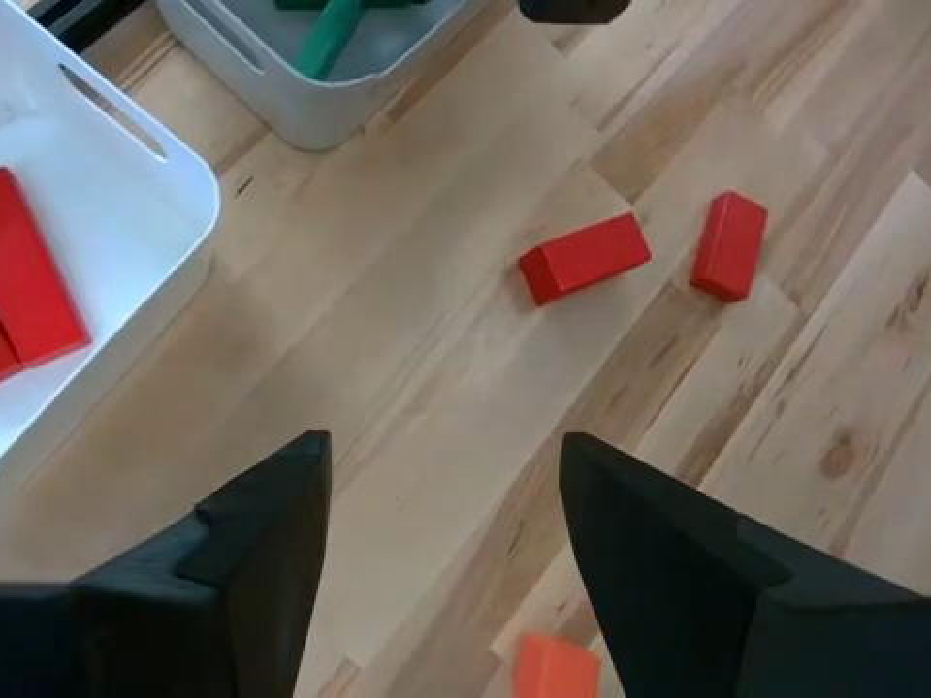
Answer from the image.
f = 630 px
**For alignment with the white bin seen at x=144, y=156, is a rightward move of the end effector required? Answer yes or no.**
no

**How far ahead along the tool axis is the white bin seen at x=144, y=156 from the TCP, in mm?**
197

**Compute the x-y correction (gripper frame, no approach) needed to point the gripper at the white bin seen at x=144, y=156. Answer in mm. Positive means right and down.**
(-125, -44)

